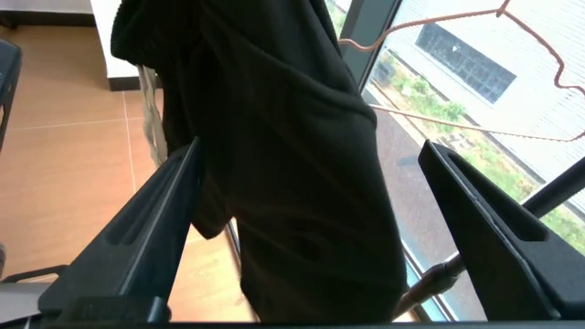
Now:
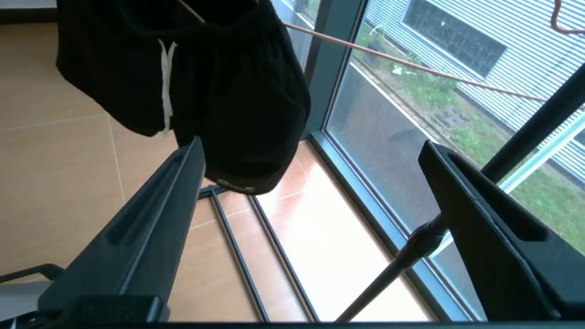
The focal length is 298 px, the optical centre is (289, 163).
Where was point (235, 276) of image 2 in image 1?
[240, 285]
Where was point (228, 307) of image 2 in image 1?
[233, 315]
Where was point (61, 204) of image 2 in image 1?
[74, 206]
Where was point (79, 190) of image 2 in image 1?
[92, 193]
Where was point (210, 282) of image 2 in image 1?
[216, 290]
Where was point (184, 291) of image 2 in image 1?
[189, 298]
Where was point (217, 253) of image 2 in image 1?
[223, 261]
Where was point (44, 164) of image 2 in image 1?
[58, 166]
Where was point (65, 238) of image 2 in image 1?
[76, 240]
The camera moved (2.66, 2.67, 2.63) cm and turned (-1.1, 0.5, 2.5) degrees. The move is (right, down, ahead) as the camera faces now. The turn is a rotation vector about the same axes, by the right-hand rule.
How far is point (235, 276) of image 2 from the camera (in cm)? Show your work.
In image 1: (240, 285)
Lens distortion: small
With the camera's turn undone = (240, 285) rotated by (1.1, -0.5, -2.5) degrees = (243, 281)
Disparity in x = 243 − 235 = 8 px, too small to triangulate
Depth by eye ≈ 112.3 cm
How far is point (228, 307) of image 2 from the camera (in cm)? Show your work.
In image 1: (233, 315)
Lens distortion: small
With the camera's turn undone = (233, 315) rotated by (1.1, -0.5, -2.5) degrees = (237, 310)
Disparity in x = 237 − 228 = 9 px, too small to triangulate
Depth by eye ≈ 105.2 cm
